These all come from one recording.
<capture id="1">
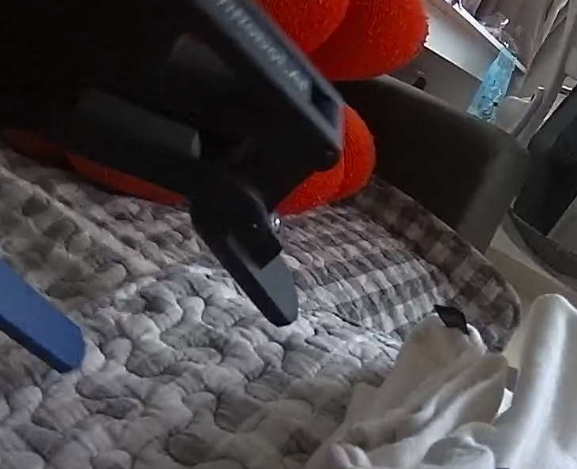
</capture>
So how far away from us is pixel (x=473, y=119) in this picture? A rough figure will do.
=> 61 centimetres.
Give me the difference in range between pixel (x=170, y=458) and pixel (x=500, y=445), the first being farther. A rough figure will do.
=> 5 centimetres.
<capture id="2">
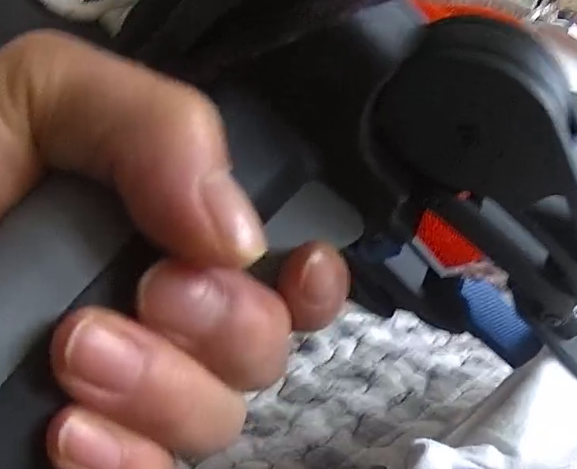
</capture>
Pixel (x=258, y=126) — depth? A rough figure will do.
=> 12 centimetres.
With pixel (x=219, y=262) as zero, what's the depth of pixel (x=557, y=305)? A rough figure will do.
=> 6 centimetres.
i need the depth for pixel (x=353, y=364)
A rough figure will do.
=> 28 centimetres.
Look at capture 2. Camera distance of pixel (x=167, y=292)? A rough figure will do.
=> 10 centimetres.
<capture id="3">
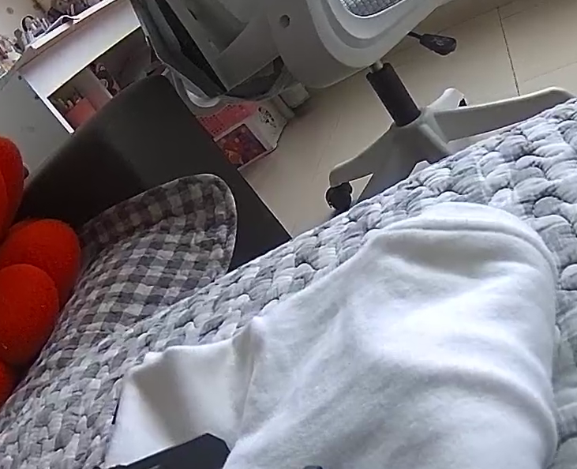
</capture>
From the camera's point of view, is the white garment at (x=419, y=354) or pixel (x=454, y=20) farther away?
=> Pixel (x=454, y=20).
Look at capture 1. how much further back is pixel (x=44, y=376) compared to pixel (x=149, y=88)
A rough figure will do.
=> 10 centimetres.
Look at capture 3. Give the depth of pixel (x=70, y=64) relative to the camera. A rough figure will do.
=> 134 centimetres.
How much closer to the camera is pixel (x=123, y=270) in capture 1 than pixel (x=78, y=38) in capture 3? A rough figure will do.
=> 107 centimetres.
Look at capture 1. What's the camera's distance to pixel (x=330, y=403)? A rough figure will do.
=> 24 centimetres.
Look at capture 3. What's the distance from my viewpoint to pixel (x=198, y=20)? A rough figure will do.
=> 80 centimetres.
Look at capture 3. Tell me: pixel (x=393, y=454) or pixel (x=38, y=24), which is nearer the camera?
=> Pixel (x=393, y=454).
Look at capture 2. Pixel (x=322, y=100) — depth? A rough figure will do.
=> 12 centimetres.
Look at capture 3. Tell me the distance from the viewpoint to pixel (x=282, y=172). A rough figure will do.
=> 179 centimetres.
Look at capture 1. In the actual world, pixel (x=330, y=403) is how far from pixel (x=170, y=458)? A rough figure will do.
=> 8 centimetres.
